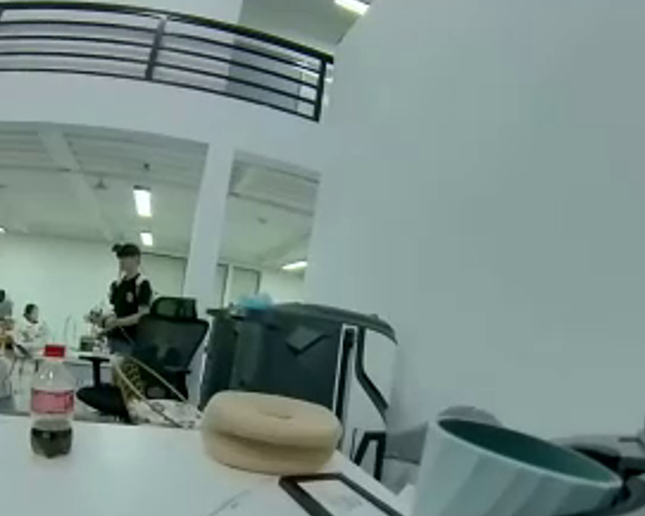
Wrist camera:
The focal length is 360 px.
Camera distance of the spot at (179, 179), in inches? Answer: 163 inches
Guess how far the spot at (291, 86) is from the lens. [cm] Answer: 352 centimeters
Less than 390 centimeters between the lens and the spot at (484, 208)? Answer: yes
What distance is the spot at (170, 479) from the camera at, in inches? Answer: 15 inches
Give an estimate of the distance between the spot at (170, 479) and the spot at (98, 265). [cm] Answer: 504 centimeters
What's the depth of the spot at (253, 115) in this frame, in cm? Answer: 314 centimeters
